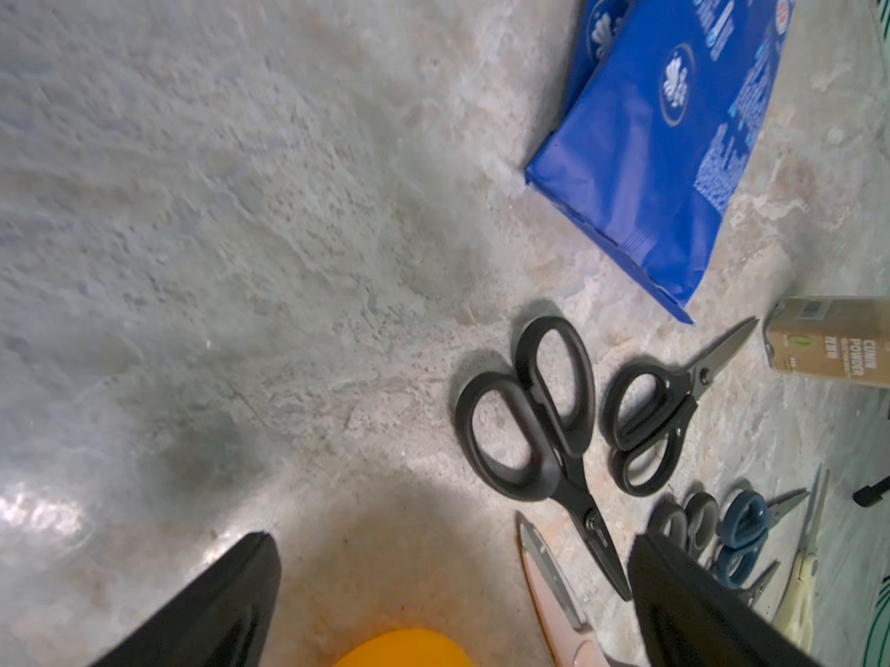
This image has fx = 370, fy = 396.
**what in-plane offset gets the end effector aligned with the blue packet near (640, 163) in the wrist cam view
I need it in centimeters. Reply in plain English.**
7.8 centimeters right and 7.9 centimeters up to line up with the blue packet near (640, 163).

**I need the distance between the fingertips and the big black scissors near (551, 476). I need it in centimeters. Answer in a sentence.**
The fingertips are 7.9 centimeters from the big black scissors near (551, 476).

**What is the forward (approach-axis) distance from the jaw tips to the blue packet near (640, 163)? I need it in centimeters. Tell me briefly.**
Estimated 10.9 centimeters.

